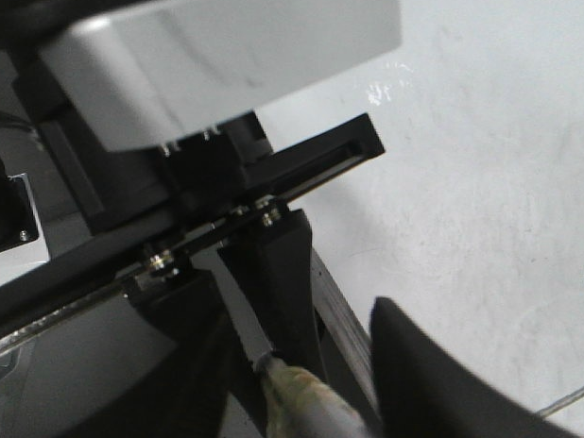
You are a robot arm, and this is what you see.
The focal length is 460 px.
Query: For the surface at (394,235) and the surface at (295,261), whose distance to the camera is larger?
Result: The surface at (394,235), I'd say.
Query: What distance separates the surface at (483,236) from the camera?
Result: The surface at (483,236) sits about 0.252 m away.
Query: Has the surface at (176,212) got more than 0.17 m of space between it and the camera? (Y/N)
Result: N
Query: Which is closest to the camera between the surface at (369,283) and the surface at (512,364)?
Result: The closer one is the surface at (512,364).
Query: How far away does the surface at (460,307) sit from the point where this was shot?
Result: That's 0.255 m.
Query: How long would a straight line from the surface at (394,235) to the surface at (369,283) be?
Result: I'd say 0.034 m.
